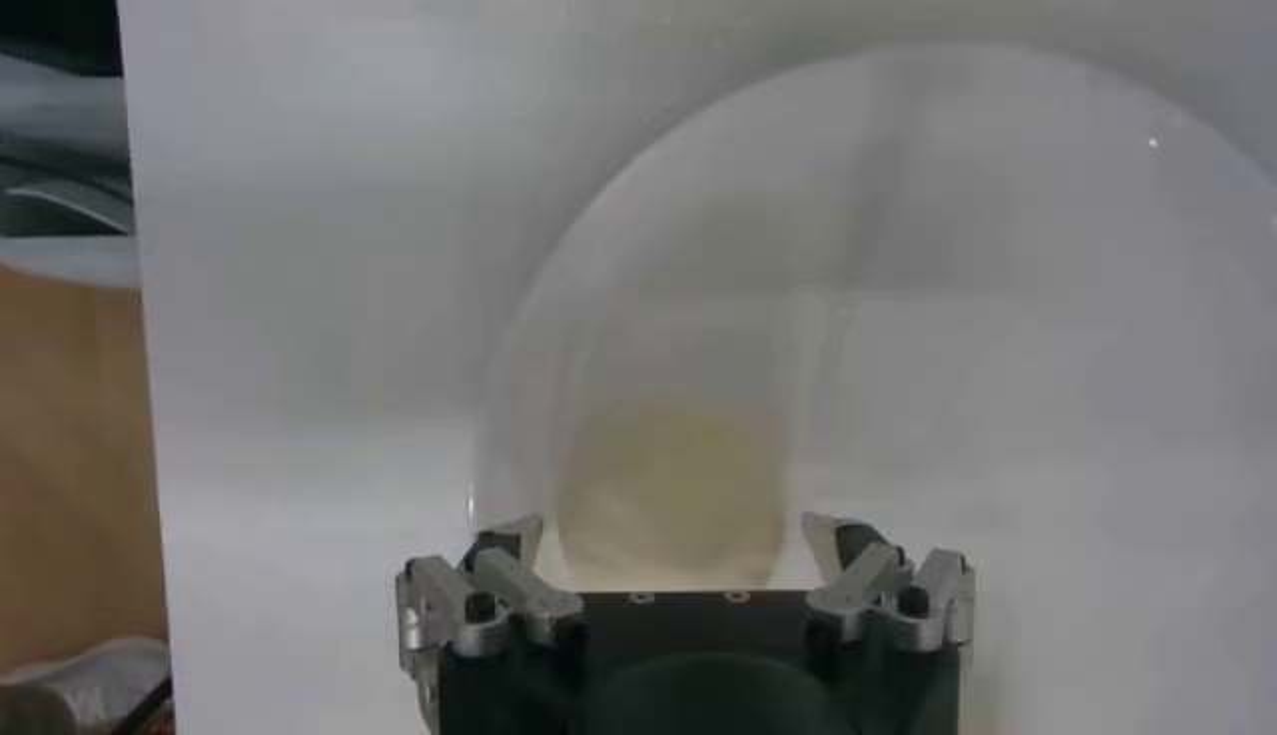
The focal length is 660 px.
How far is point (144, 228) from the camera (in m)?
0.23
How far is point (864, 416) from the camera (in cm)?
23.6
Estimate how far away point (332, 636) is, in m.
0.24
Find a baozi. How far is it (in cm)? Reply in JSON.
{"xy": [669, 470], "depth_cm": 23.5}
